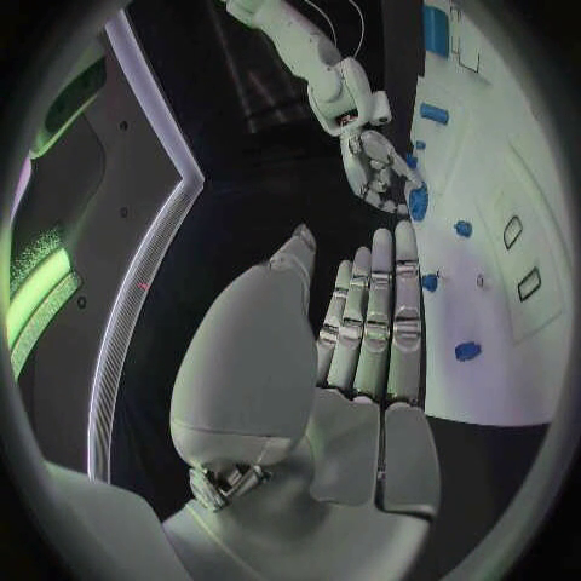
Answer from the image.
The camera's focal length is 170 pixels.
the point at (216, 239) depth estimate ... 990 millimetres.
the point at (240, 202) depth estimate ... 1055 millimetres.
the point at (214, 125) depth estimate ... 1017 millimetres.
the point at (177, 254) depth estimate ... 1048 millimetres.
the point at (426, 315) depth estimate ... 228 millimetres.
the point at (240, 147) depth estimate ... 1129 millimetres.
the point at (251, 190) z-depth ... 1070 millimetres.
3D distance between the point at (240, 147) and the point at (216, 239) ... 707 millimetres.
